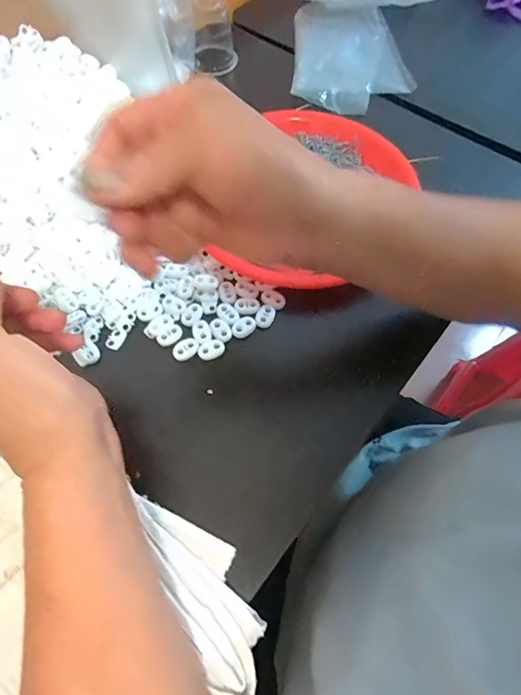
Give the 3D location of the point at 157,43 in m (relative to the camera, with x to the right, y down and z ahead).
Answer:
(-0.087, -0.257, 0.340)

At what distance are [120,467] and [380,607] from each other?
0.169 metres

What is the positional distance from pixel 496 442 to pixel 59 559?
0.255 m

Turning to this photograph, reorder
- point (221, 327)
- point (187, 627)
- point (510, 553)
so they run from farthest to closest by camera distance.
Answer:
1. point (221, 327)
2. point (187, 627)
3. point (510, 553)

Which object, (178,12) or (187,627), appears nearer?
(187,627)

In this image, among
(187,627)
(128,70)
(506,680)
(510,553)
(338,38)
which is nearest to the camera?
(506,680)

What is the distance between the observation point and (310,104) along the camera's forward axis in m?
0.489

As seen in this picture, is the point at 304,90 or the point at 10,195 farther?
the point at 304,90

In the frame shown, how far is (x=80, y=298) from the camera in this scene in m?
0.352

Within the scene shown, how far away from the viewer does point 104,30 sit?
14.31 inches

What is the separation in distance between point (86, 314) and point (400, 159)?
349 mm

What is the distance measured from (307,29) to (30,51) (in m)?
0.344

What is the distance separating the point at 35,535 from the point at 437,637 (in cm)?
20.0

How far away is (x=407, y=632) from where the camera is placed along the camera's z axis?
0.209m

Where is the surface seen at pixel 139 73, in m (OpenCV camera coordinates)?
(-0.113, -0.256, 0.376)

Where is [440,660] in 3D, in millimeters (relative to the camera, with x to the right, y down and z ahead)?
(84, 146, 188)

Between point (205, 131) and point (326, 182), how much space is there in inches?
2.47

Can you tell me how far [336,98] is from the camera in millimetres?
500

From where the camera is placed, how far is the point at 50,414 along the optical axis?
0.192 metres

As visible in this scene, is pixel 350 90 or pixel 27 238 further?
pixel 350 90

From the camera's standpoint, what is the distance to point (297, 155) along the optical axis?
194mm

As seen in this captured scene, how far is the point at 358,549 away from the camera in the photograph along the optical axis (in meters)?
0.295

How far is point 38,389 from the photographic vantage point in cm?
19.2
